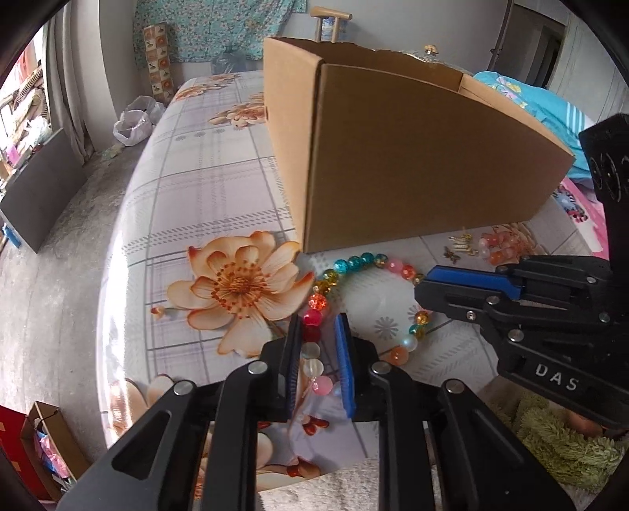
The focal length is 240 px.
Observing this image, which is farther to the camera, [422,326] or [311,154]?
[422,326]

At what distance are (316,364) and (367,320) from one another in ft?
0.137

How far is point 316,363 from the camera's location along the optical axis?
0.380 ft

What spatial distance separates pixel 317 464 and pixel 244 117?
0.366m

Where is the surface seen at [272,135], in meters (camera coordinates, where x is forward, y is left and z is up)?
(0.215, 0.043, 0.130)

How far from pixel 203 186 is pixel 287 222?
0.085 metres

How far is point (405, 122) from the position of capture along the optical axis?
0.088m

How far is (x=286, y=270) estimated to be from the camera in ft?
0.494

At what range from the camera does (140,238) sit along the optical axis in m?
0.149

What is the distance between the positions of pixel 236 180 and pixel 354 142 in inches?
5.27

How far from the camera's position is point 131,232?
15.2 cm

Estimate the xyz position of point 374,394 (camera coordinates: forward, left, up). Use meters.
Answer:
(0.071, -0.020, -0.043)

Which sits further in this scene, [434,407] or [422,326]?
[422,326]

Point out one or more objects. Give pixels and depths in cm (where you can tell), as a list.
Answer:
- cardboard box (413, 157): 10.7 cm
- flowered tablecloth (196, 177): 19.2 cm
- fuzzy green sleeve (550, 432)
- orange-pink bead bracelet (499, 251)

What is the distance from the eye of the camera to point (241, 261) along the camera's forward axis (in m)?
0.150

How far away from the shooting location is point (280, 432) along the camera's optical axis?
98 mm

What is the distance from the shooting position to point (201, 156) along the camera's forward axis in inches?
8.36

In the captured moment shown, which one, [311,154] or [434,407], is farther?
[311,154]
